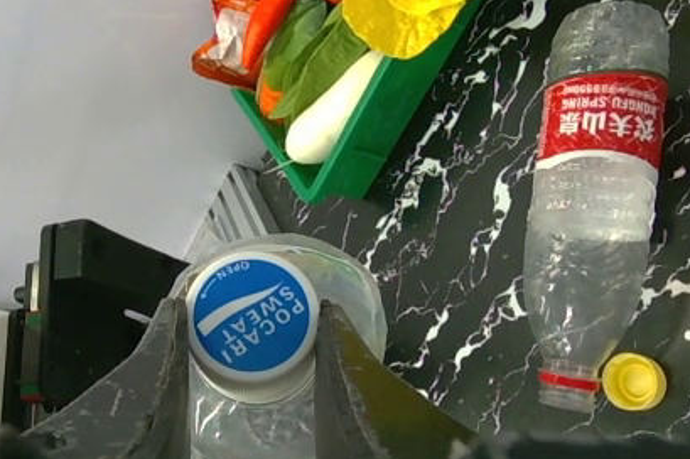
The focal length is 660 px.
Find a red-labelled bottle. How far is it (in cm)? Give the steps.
Pixel: (592, 184)
Edge pixels: (565, 409), (619, 3)
Apparent span = √((619 - 565)² + (409 - 3)²) = 410 px
Real span ≈ 22.5 cm
Depth = focal length × real span / apparent span = 660 × 22.5 / 410 = 36.2 cm
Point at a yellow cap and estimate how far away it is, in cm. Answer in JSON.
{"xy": [635, 380], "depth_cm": 36.2}
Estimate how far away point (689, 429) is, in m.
0.340
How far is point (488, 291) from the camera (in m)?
0.468
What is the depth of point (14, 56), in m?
0.680
